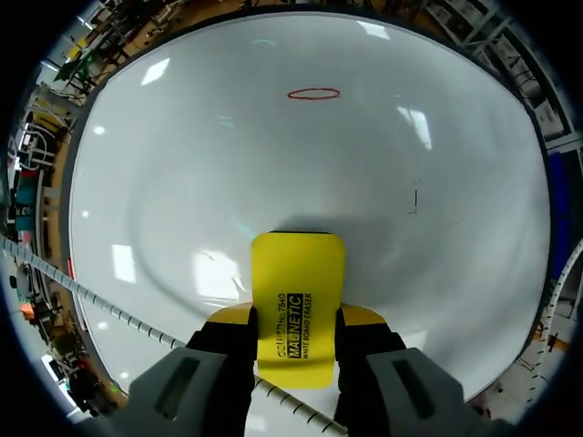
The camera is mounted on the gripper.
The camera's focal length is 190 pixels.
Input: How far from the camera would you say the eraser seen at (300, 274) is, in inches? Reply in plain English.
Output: The z-distance from the camera to the eraser seen at (300, 274) is 3.6 in.
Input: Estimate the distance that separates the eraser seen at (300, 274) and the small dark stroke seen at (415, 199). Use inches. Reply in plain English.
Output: As the crow flies, the eraser seen at (300, 274) to the small dark stroke seen at (415, 199) is 3.9 in.
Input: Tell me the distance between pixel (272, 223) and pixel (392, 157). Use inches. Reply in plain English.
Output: Pixel (272, 223) and pixel (392, 157) sit about 3.8 in from each other.
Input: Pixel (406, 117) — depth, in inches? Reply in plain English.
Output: Pixel (406, 117) is at a depth of 4.7 in.
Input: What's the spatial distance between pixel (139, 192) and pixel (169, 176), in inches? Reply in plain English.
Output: Going straight from pixel (139, 192) to pixel (169, 176) covers 1.6 in.
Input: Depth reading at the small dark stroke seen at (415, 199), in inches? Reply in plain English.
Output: In this image, the depth of the small dark stroke seen at (415, 199) is roughly 4.7 in.
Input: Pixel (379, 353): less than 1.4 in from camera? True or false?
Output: False.
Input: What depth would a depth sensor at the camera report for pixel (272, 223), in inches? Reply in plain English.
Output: As far as I can tell, pixel (272, 223) is 4.9 in from the camera.
